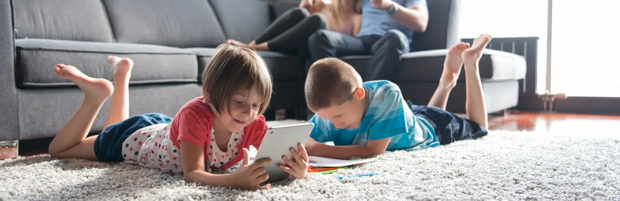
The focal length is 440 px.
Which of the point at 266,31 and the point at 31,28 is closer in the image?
the point at 31,28

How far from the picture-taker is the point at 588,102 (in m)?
2.92

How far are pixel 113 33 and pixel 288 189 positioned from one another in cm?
173

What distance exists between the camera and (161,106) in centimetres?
169

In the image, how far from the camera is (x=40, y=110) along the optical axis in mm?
1337

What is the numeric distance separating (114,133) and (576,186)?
1080 mm

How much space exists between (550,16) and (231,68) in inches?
111

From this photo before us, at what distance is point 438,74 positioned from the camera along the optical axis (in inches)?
78.1

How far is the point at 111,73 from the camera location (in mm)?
1508

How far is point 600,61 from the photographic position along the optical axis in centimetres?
290

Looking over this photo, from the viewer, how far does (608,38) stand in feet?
9.37

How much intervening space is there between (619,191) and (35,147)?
165 centimetres

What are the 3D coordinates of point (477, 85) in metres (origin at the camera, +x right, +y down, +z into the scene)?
(0.61, -0.06, 1.59)

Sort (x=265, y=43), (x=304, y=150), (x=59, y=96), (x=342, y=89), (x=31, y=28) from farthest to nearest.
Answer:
1. (x=265, y=43)
2. (x=31, y=28)
3. (x=59, y=96)
4. (x=342, y=89)
5. (x=304, y=150)

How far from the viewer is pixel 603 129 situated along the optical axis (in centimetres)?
197

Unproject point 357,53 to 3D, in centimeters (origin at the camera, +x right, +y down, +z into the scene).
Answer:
(25, -25, 231)

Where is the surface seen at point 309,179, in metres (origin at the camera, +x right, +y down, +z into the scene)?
(0.00, 0.16, 0.90)

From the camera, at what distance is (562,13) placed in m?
2.96

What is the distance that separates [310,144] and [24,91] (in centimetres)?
87

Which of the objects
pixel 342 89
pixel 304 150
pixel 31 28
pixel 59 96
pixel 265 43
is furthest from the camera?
pixel 265 43

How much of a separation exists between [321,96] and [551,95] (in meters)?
2.39

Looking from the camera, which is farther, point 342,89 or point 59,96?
point 59,96

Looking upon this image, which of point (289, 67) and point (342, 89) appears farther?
point (289, 67)
